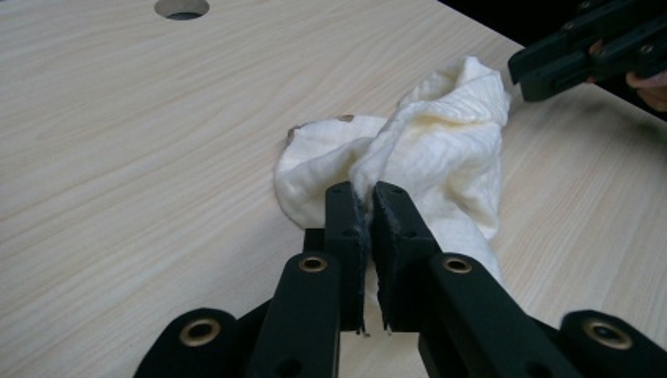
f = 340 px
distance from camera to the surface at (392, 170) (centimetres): 14.7
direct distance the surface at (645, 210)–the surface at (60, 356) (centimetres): 36.7
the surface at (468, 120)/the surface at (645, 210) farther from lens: surface at (645, 210)
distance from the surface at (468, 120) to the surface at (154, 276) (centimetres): 17.8
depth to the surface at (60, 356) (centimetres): 15.1
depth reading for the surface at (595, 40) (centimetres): 25.2
